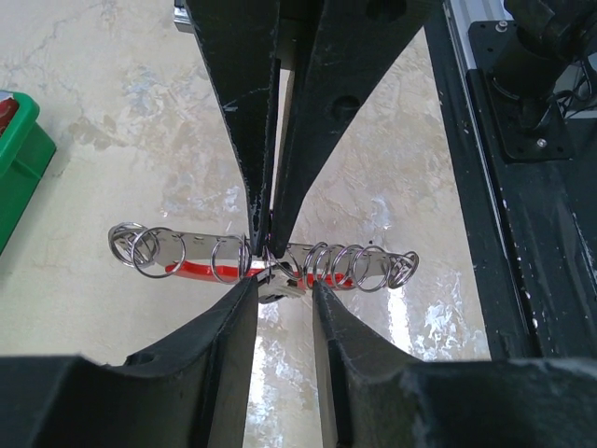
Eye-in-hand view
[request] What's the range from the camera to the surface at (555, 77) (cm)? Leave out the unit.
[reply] 35.9
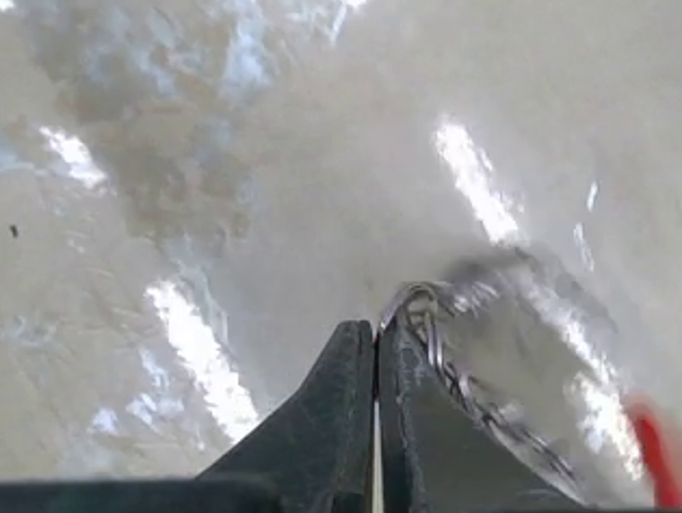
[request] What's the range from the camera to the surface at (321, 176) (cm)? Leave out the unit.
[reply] 31.9
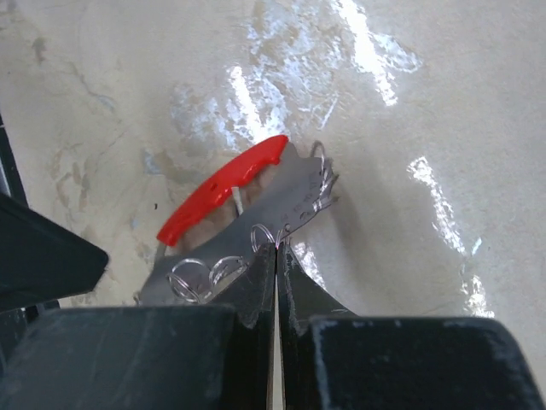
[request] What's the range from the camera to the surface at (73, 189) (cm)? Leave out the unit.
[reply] 28.4
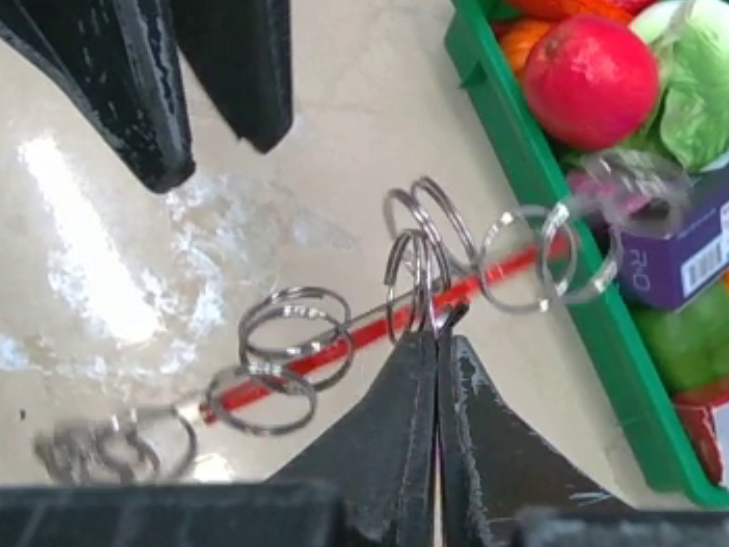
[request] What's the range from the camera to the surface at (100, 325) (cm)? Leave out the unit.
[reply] 45.2
